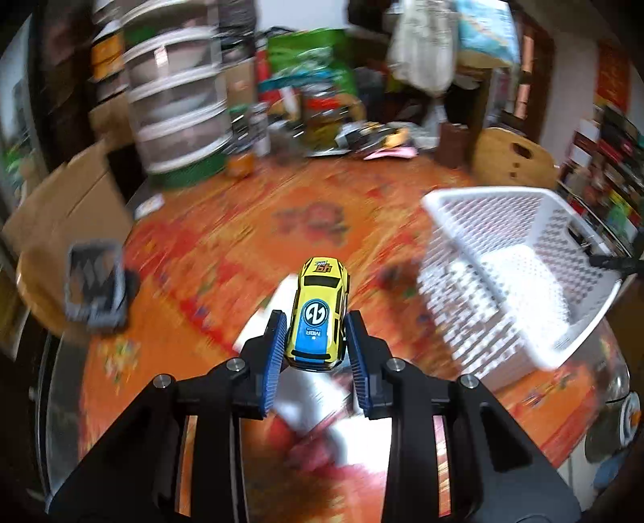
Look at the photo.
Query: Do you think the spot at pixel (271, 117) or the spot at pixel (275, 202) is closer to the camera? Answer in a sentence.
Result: Of the spot at pixel (271, 117) and the spot at pixel (275, 202), the one in front from the camera's view is the spot at pixel (275, 202).
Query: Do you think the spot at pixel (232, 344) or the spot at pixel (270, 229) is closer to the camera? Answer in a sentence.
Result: Of the spot at pixel (232, 344) and the spot at pixel (270, 229), the one in front from the camera's view is the spot at pixel (232, 344).
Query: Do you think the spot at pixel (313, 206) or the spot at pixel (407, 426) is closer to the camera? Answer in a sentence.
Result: Of the spot at pixel (313, 206) and the spot at pixel (407, 426), the one in front from the camera's view is the spot at pixel (407, 426).
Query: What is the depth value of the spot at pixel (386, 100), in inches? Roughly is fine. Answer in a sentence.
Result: The spot at pixel (386, 100) has a depth from the camera of 40in.
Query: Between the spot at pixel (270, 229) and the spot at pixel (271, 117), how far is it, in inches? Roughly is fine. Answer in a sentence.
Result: The spot at pixel (271, 117) and the spot at pixel (270, 229) sit about 14in from each other.
